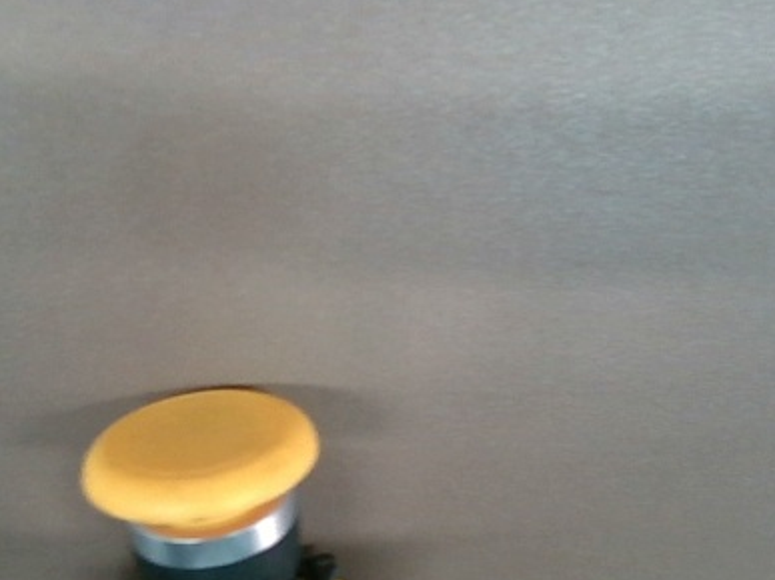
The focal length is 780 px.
Q: How much is the width of the yellow-capped push-button at [191, 467]?
A: about 3.8 cm
